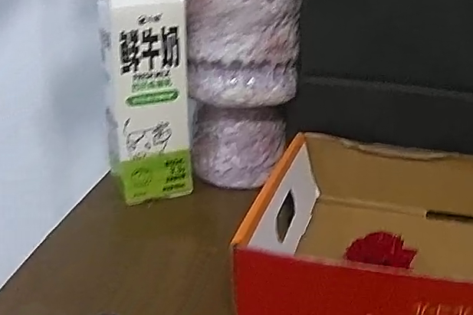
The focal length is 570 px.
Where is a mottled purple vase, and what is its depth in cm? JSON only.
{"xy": [241, 4], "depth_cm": 50.6}
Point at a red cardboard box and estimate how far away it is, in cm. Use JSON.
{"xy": [331, 190], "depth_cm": 56.9}
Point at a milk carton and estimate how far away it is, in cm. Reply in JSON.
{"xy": [143, 45], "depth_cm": 49.4}
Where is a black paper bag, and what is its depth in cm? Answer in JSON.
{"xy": [433, 21], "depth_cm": 51.2}
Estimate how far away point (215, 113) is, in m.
0.569
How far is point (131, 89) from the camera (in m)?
0.503
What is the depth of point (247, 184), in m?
0.592
